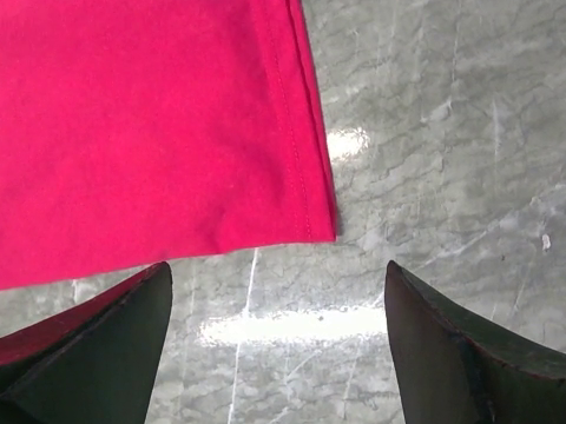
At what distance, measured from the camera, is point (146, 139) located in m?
0.307

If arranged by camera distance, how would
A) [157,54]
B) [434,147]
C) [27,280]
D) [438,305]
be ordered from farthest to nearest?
[27,280]
[157,54]
[434,147]
[438,305]

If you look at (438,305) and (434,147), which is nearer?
(438,305)

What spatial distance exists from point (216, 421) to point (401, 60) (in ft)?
0.851

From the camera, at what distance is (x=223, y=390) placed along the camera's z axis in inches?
12.28

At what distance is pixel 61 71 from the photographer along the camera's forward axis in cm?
32.8

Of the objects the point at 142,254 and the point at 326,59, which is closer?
the point at 326,59

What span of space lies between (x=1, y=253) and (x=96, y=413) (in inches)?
13.56

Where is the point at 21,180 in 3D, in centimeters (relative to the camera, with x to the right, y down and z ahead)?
(-20.0, -2.4, 35.8)

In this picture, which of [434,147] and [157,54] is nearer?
[434,147]

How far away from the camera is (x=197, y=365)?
31.8 centimetres

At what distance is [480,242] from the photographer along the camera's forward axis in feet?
0.777

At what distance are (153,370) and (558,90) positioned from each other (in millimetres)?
213

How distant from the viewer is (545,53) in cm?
21.6

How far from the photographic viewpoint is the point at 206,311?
1.016 feet

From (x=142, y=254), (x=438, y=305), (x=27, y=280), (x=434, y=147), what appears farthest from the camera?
(x=27, y=280)

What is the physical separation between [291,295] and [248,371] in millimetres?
64

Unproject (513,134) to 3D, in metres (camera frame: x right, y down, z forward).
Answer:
(0.113, -0.038, 0.225)

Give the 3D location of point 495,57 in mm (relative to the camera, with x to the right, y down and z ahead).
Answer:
(104, -76, 225)

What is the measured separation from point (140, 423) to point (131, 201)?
0.716 ft

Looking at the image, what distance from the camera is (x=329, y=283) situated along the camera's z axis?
273 mm

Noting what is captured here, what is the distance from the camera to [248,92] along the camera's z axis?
27.6 centimetres

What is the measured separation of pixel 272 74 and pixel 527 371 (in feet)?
0.764
